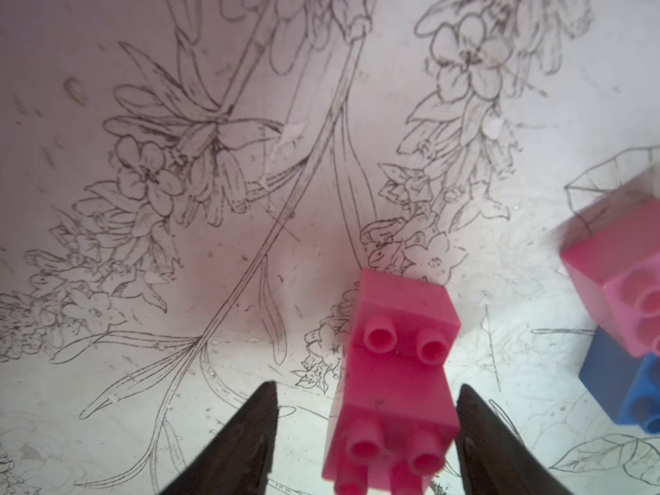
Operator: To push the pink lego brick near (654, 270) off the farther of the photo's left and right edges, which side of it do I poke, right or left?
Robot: Right
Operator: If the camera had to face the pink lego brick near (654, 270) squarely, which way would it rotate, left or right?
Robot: Right
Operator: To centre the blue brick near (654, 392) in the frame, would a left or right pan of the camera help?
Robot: Right
